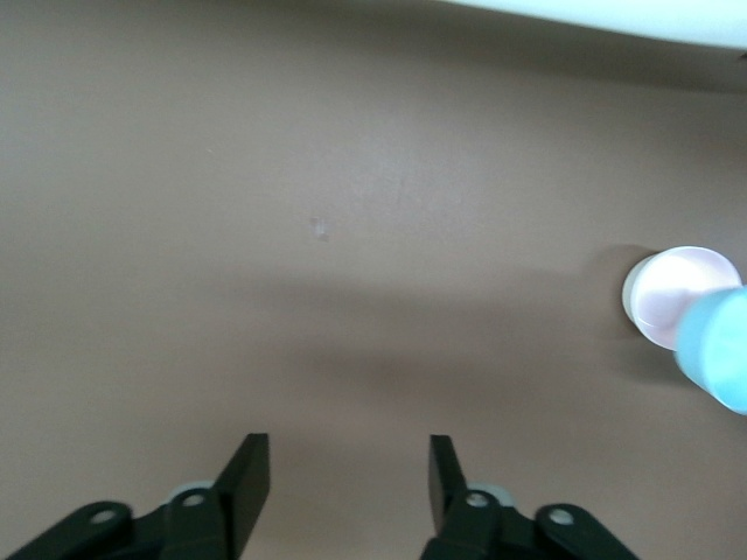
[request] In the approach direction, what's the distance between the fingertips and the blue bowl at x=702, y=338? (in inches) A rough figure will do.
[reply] The blue bowl is 11 in ahead.
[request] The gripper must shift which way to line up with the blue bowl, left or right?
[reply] Right, I think.
